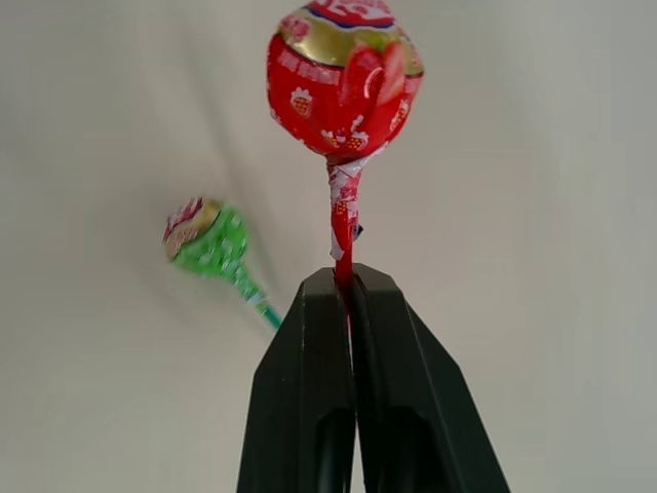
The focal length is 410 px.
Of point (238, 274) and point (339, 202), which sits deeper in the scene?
point (238, 274)
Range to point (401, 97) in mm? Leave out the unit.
71
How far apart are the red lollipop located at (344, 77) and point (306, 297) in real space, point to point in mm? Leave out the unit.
40
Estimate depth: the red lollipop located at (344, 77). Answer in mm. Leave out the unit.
67
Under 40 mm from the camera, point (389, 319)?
No.
